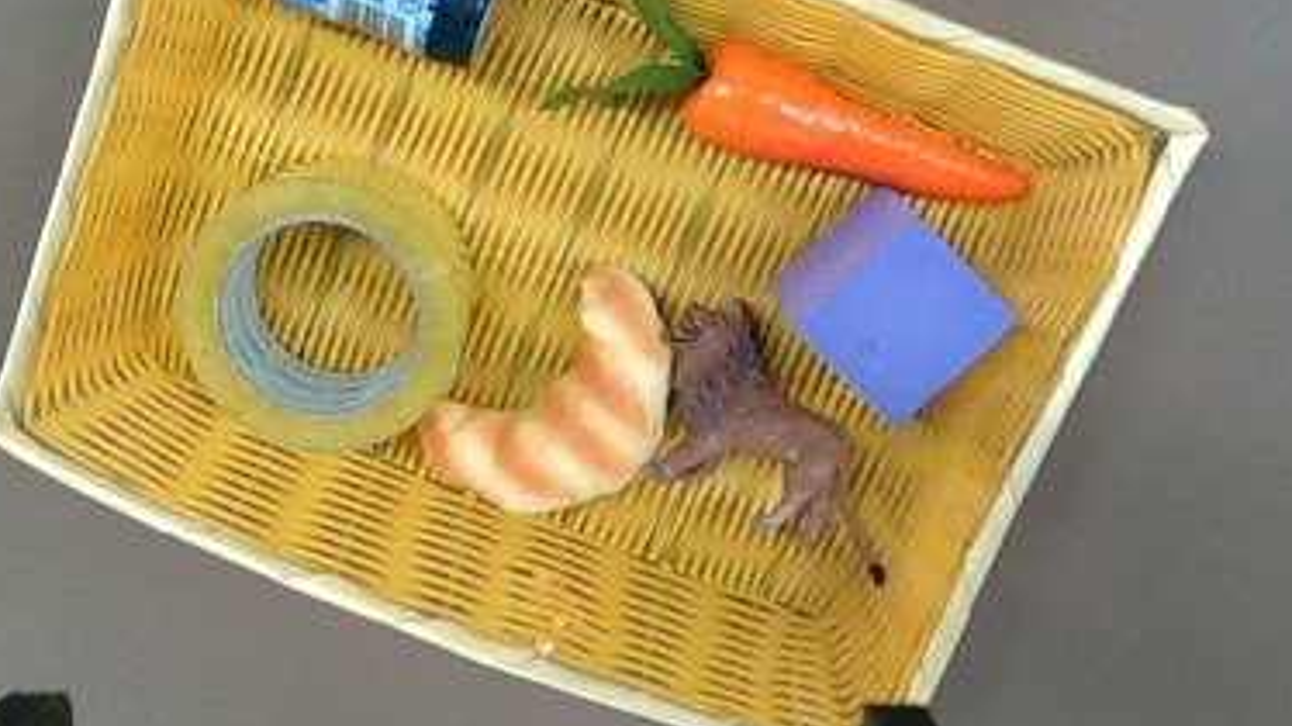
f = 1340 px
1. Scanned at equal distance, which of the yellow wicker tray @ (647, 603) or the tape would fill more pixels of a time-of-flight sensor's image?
the yellow wicker tray
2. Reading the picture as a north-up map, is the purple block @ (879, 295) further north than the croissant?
yes
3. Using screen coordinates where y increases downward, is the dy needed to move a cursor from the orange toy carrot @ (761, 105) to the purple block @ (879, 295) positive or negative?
positive
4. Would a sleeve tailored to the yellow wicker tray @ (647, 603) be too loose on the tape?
yes
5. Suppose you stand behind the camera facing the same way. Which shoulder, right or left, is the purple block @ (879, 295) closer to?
right
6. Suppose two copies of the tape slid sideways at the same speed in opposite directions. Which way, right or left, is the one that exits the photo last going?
right
